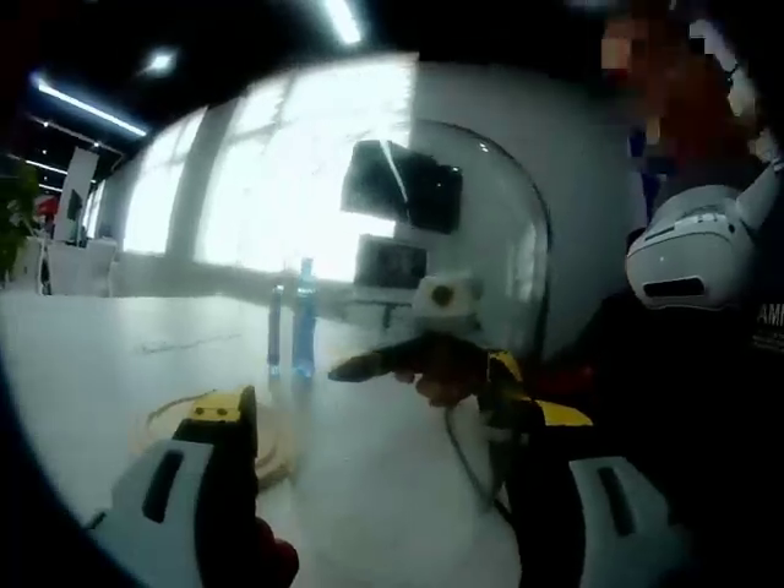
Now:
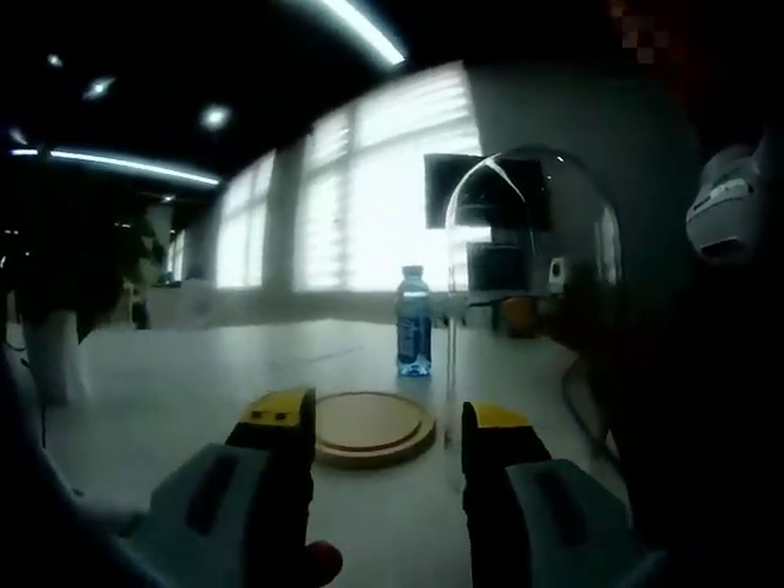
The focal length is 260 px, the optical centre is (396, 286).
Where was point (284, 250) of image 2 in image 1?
[192, 216]
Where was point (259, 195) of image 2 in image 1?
[180, 154]
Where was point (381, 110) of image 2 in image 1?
[321, 86]
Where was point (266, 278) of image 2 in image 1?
[170, 246]
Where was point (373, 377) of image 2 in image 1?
[242, 376]
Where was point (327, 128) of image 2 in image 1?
[263, 93]
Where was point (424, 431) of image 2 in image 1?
[280, 458]
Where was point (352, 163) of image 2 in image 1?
[278, 134]
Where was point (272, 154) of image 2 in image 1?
[202, 112]
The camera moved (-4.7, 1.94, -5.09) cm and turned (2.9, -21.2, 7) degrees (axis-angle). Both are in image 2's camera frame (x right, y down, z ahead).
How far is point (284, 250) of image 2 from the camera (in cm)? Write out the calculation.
In image 1: (192, 216)
Lens distortion: too large to triangulate
Estimated depth ≈ 259.4 cm
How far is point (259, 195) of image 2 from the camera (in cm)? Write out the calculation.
In image 1: (180, 154)
Lens distortion: too large to triangulate
Estimated depth ≈ 304.8 cm
